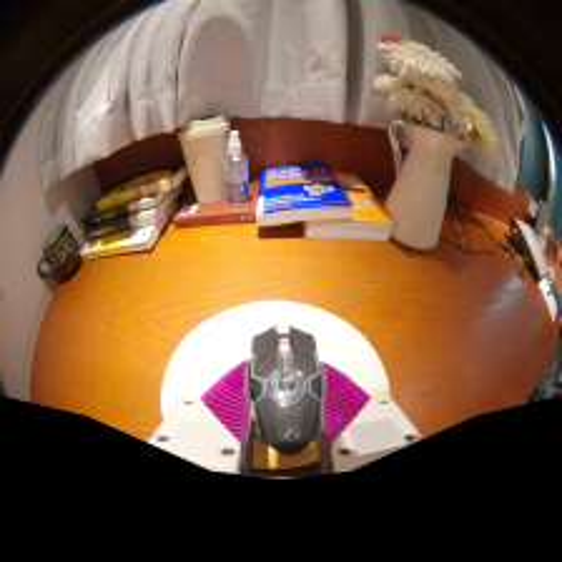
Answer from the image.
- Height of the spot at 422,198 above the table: 93mm
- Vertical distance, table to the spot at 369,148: 113mm
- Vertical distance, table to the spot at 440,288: 0mm
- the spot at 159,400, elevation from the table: 0mm
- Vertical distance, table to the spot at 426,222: 56mm
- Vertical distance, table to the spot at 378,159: 88mm
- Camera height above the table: 214mm
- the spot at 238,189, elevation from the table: 59mm
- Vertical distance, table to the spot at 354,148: 107mm
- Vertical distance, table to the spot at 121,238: 25mm
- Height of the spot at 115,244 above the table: 22mm
